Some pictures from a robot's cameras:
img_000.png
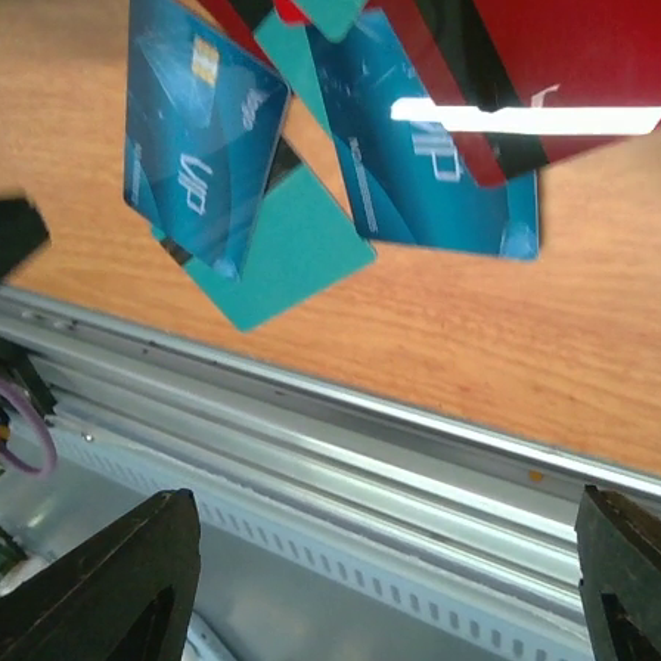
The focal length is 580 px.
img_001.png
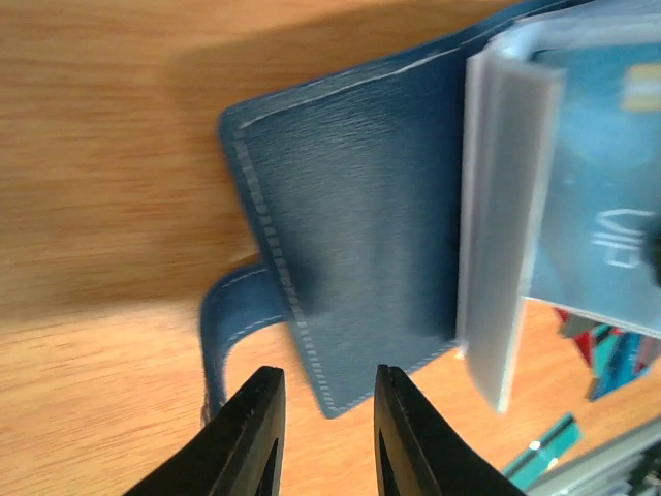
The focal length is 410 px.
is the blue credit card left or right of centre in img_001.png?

right

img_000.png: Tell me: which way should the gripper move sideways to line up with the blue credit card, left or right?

left

